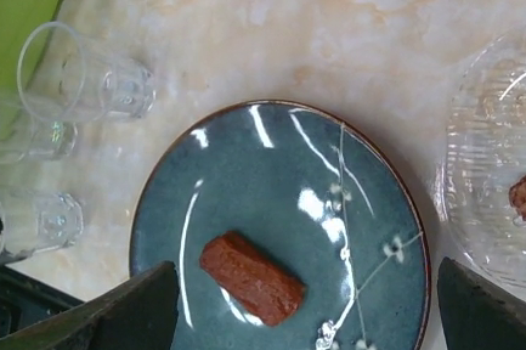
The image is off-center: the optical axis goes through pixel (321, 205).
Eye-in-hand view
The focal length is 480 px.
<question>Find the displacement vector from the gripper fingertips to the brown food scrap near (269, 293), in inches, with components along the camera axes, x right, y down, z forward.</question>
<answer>(-1.1, 1.3, 5.8)</answer>
